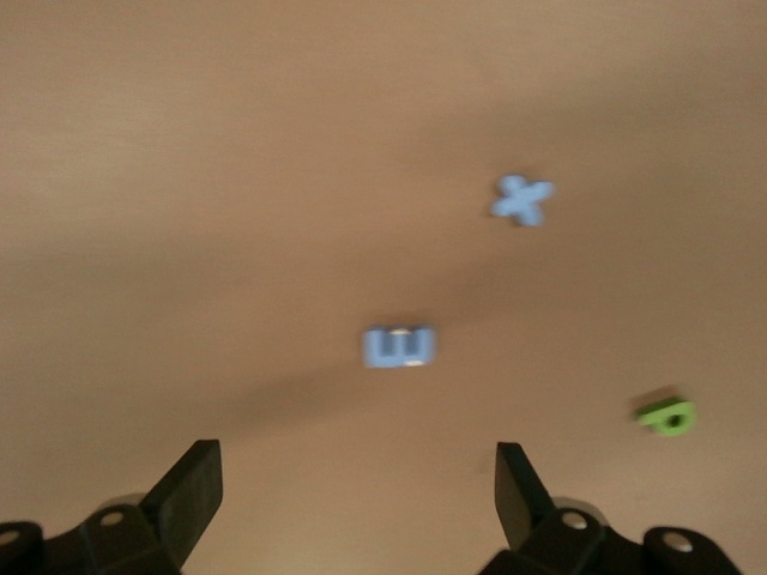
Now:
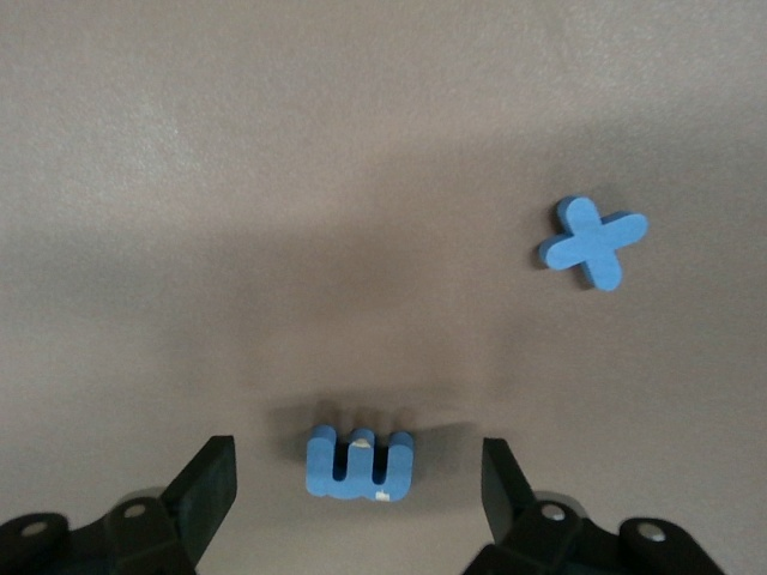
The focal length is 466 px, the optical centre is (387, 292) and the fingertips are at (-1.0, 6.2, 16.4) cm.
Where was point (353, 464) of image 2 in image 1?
[395, 345]
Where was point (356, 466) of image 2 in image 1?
[397, 345]
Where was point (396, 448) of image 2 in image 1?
[424, 330]
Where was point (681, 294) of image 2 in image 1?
[577, 224]
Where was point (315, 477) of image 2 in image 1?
[369, 356]
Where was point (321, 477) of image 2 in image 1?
[373, 356]
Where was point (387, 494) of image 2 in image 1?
[421, 360]
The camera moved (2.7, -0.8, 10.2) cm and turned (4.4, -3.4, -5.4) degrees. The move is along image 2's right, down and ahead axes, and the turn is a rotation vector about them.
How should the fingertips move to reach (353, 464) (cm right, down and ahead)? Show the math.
In image 1: (395, 345)
Lens distortion: small
Corrected for the turn = (395, 345) rotated by (-4.4, 3.4, 5.4) degrees = (416, 384)
Disparity in y = 384 - 464 = -80 px
Pixels from centre = 384 - 292 = 92 px
Depth = (focal length * move down - pixels from centre * move ahead) / disparity = (466 * (-0.8) - 92 * 10.2) / (-80) = (-372.8 - 938.4) / (-80) = -1311.2 / (-80) = 16.4 cm
Right of the camera = (x - centre x) * depth / focal length = (353 - 387) * 16.4 / 466 = -1.2 cm
Down from the camera = (y - centre y) * depth / focal length = (464 - 292) * 16.4 / 466 = 6.1 cm
From the fingertips = (right, down, depth) - fingertips = (-1.2, 6.1, 16.4) - (-1.0, 6.2, 16.4) = (-0.2, -0.1, 0.0) cm
Would the fingertips close on that exact spot? yes
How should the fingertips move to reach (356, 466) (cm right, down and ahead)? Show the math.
In image 1: (397, 345)
Lens distortion: small
Corrected for the turn = (397, 345) rotated by (-4.4, 3.4, 5.4) degrees = (418, 384)
Disparity in y = 384 - 466 = -82 px
Pixels from centre = 384 - 292 = 92 px
Depth = (focal length * move down - pixels from centre * move ahead) / disparity = (466 * (-0.8) - 92 * 10.2) / (-82) = (-372.8 - 938.4) / (-82) = -1311.2 / (-82) = 16.0 cm
Right of the camera = (x - centre x) * depth / focal length = (356 - 387) * 16.0 / 466 = -1.1 cm
Down from the camera = (y - centre y) * depth / focal length = (466 - 292) * 16.0 / 466 = 6.0 cm
From the fingertips = (right, down, depth) - fingertips = (-1.1, 6.0, 16.0) - (-1.0, 6.2, 16.4) = (-0.1, -0.2, -0.4) cm
Would the fingertips close on that exact spot? yes
